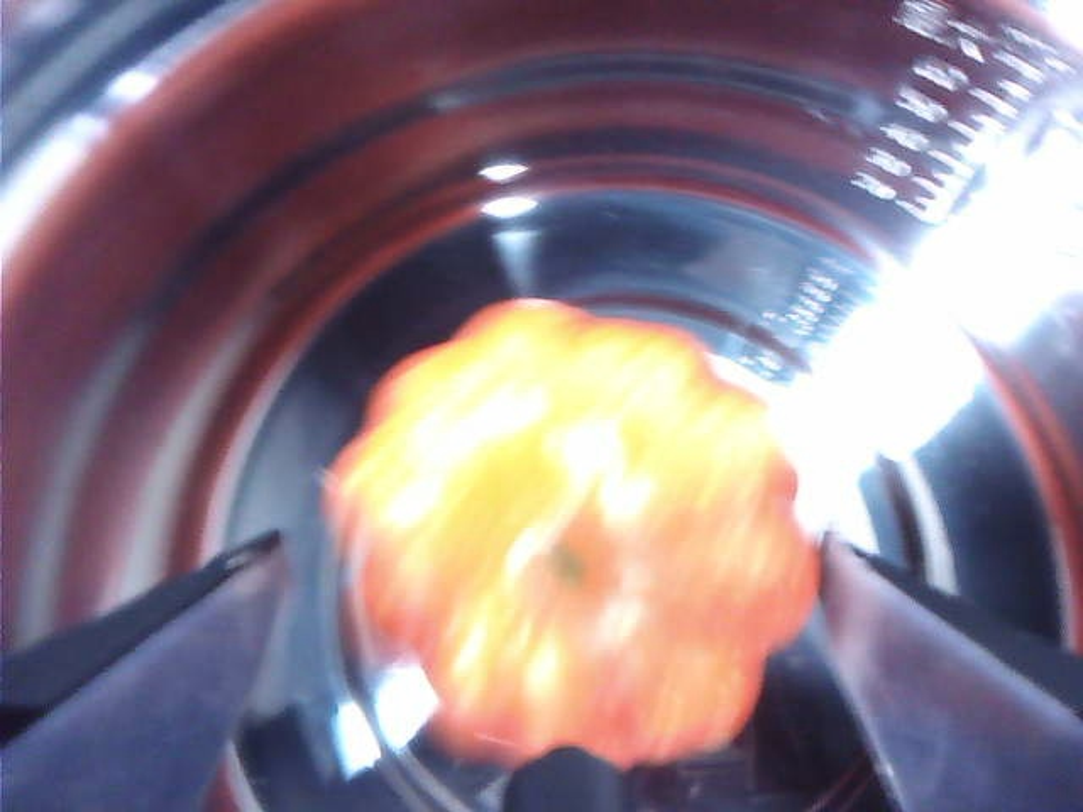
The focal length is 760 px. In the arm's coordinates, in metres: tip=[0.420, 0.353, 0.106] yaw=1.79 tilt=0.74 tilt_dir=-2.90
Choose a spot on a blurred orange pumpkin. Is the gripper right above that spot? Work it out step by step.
Blurred orange pumpkin: at (576, 542)
Where the gripper would land: (554, 550)
Gap right in the image ≈ 0.004 m
Gap up in the image ≈ -0.002 m
Image right, in the arm's axes = (cos(yaw), sin(yaw)) = (cos(1.79), sin(1.79)) = (-0.217, 0.976)
Image up, in the arm's axes = (-sin(yaw), cos(yaw)) = (-0.976, -0.217)
Move = gap right × image right + gap up × image up = 0.004 × (-0.217, 0.976) + (-0.002) × (-0.976, -0.217) = (0.001, 0.004) m
New position = tip + move = (0.420, 0.353) + (0.001, 0.004) = (0.421, 0.357) m
Distance to move = √(0.001² + 0.004²) = 0.004 m
Lined up (within 0.02 m)? 0.004 < 0.02, so yes
